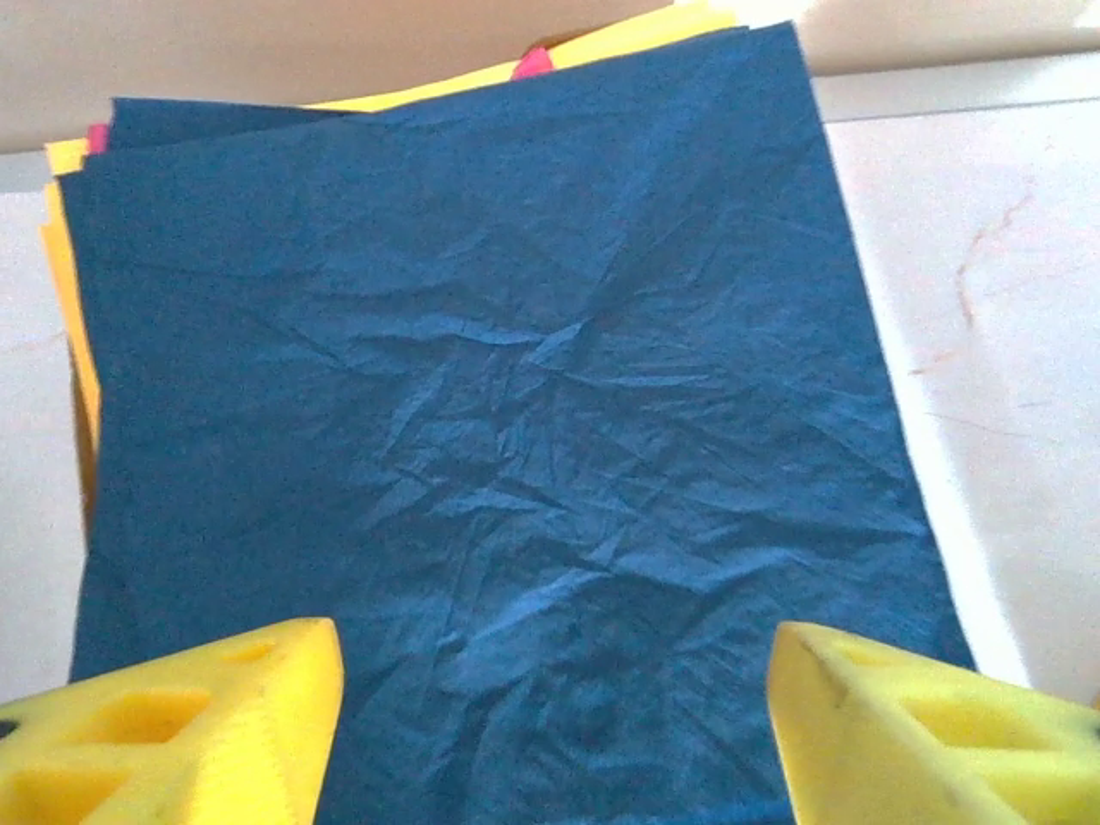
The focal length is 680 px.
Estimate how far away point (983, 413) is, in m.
0.23
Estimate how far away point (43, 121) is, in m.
0.27
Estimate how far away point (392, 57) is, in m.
0.25
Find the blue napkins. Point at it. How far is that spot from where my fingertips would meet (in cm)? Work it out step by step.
Where the fingertips would meet: at (556, 654), depth ≈ 9.4 cm
Blue napkins: at (501, 432), depth ≈ 17.5 cm
Forward = object depth − fingertip depth = 17.5 − 9.4 = 8.1 cm
Right of the fingertips ≈ -1.3 cm
Down from the fingertips ≈ -2.9 cm
Distance = √(forward² + right² + down²) = √(8.1² + (-1.3)² + (-2.9)²) = 8.7 cm
